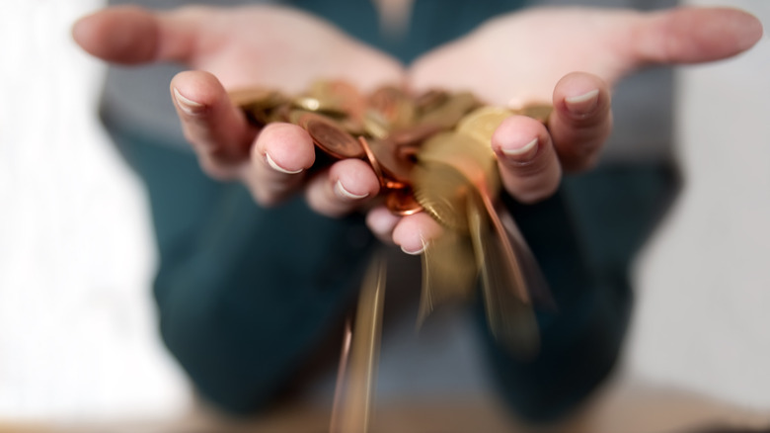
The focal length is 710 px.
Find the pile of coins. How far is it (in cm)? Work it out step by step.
Position in the image: (375, 129)
Opposite edges: (233, 102), (544, 117)
Apparent span = sqrt((544 - 233)^2 + (117 - 102)^2) = 311 px
Real span: about 9.9 cm
Distance = focal length * real span / apparent span = 710 * 9.9 / 311 = 22.6 cm
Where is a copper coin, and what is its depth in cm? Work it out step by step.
Position in the image: (331, 136)
Opposite edges: (300, 117), (362, 156)
Apparent span = sqrt((362 - 300)^2 + (156 - 117)^2) = 73 px
Real span: about 2.1 cm
Distance = focal length * real span / apparent span = 710 * 2.1 / 73 = 20.4 cm
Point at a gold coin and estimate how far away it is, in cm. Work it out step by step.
Position in the image: (463, 158)
Opposite edges: (426, 140), (499, 176)
Apparent span = sqrt((499 - 426)^2 + (176 - 140)^2) = 81 px
Real span: about 2.4 cm
Distance = focal length * real span / apparent span = 710 * 2.4 / 81 = 21.0 cm
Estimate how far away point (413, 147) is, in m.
0.22
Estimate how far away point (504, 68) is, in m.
0.29
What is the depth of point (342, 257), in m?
0.34
